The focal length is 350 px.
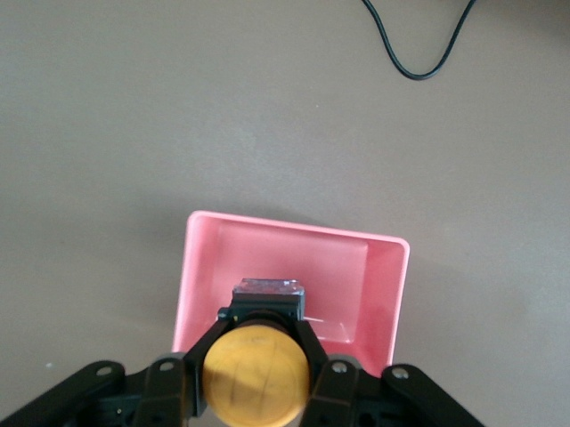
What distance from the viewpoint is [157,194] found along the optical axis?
0.29m

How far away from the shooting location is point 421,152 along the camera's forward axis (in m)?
0.29

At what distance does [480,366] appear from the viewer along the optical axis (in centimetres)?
30.1

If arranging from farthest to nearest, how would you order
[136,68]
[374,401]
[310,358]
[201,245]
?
[136,68] > [201,245] > [310,358] > [374,401]

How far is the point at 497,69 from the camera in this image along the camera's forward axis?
29.1 centimetres

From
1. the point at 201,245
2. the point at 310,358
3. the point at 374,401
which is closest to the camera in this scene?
the point at 374,401

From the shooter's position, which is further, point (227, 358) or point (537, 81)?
point (537, 81)

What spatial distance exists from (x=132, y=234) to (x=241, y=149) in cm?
11.7

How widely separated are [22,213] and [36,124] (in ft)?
0.25

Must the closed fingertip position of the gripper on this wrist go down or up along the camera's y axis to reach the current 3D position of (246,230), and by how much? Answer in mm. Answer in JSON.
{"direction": "up", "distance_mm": 46}

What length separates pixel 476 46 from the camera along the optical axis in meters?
0.29

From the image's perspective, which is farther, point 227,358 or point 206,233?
point 206,233

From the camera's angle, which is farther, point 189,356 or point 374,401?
point 189,356

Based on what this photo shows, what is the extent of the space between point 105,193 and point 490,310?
0.35 m

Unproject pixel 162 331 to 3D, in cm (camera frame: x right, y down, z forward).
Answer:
(-10.7, 10.0, 29.3)

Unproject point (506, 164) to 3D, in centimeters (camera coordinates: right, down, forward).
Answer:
(18.9, -4.4, 29.5)

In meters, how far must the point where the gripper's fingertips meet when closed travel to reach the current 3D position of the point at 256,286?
0.03

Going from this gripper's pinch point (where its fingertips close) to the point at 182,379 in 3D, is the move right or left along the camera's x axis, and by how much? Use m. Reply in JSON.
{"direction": "left", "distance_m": 0.021}

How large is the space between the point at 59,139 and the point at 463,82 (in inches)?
13.55

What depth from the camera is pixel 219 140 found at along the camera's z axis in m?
0.29

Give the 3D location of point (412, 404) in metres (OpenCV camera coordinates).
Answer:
(0.035, 0.053, 0.096)

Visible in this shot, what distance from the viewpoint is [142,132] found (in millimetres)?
287

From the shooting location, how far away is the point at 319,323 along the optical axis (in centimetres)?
29.4

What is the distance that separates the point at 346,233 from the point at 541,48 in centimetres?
24.3

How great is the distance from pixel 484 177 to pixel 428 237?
0.230ft

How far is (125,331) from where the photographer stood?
29.3cm

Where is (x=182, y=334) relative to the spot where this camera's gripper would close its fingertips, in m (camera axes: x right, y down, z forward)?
(-0.058, 0.019, 0.061)
